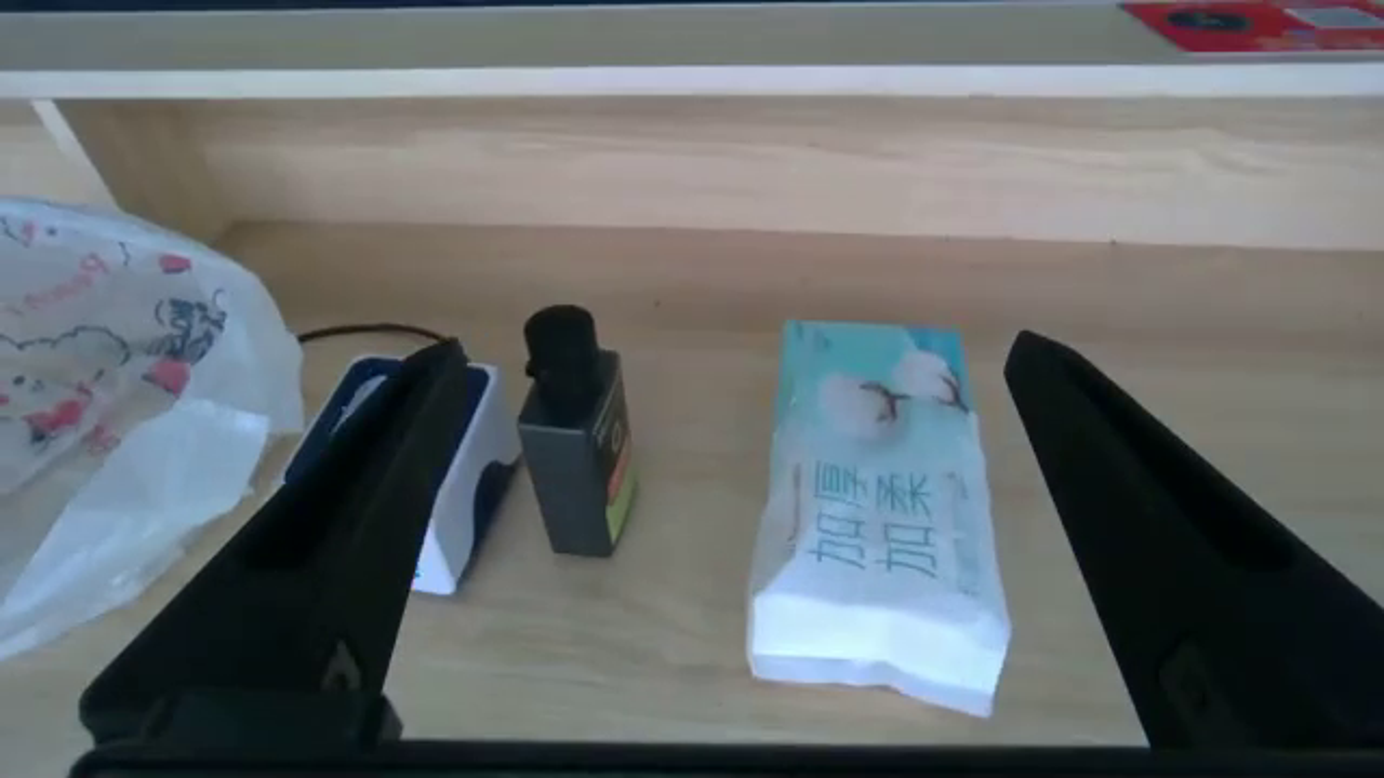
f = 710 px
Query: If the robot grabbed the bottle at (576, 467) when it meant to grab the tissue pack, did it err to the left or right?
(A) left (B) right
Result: A
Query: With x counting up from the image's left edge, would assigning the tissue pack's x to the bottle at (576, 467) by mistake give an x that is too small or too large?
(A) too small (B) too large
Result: B
